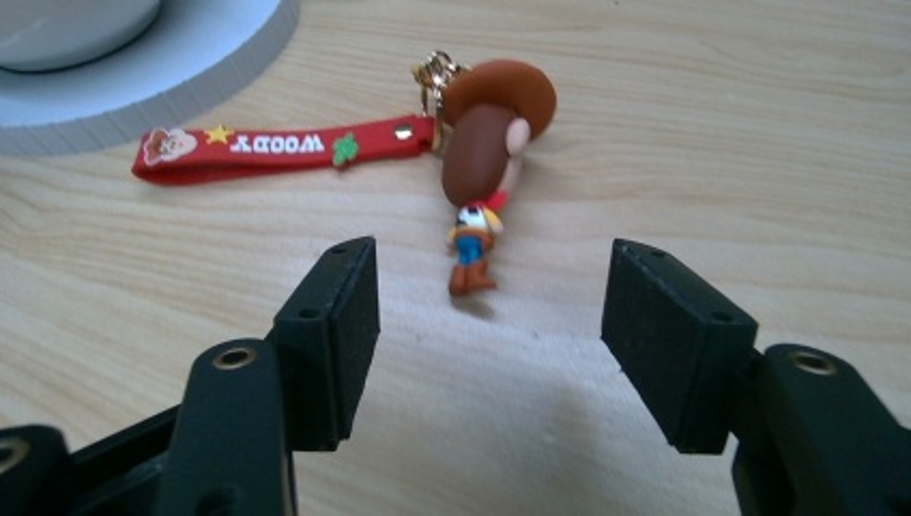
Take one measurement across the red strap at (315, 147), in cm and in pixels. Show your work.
Real size ≈ 10.7 cm
Opposite edges: (135, 159), (431, 140)
Size in the image = √((431 − 135)² + (159 − 140)²) = 297 px
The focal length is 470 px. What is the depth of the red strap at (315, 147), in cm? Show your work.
Depth = focal length × real size / size in the image = 470 × 10.7 / 297 = 16.9 cm
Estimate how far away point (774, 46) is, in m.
0.201
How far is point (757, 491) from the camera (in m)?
0.063
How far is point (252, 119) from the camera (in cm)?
19.1
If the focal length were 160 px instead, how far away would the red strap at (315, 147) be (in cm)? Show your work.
Depth = focal length × real size / size in the image = 160 × 10.7 / 297 = 5.8 cm
